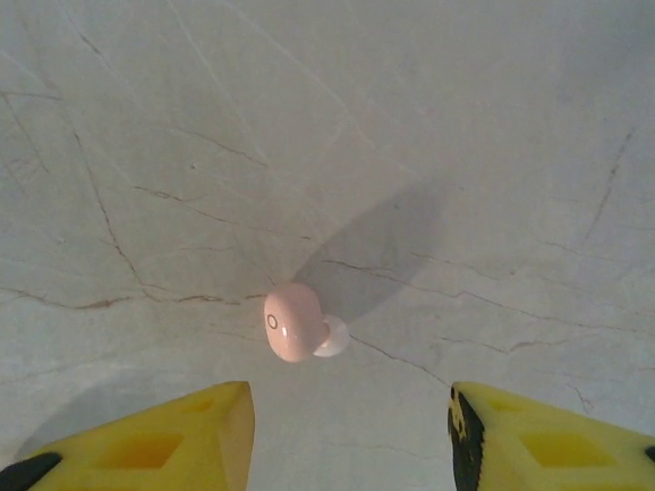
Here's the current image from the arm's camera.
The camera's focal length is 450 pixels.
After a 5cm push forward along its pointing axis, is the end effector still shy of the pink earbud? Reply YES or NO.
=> NO.
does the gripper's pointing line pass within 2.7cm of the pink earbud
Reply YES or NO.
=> YES.
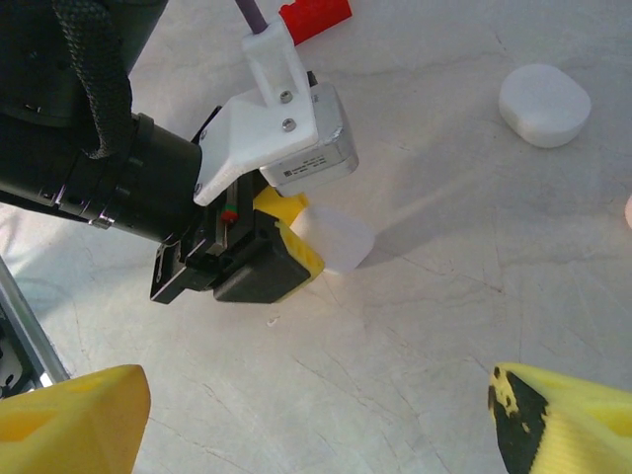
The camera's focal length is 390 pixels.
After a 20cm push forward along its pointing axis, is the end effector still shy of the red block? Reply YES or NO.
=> YES.
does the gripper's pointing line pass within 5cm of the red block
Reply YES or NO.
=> NO.
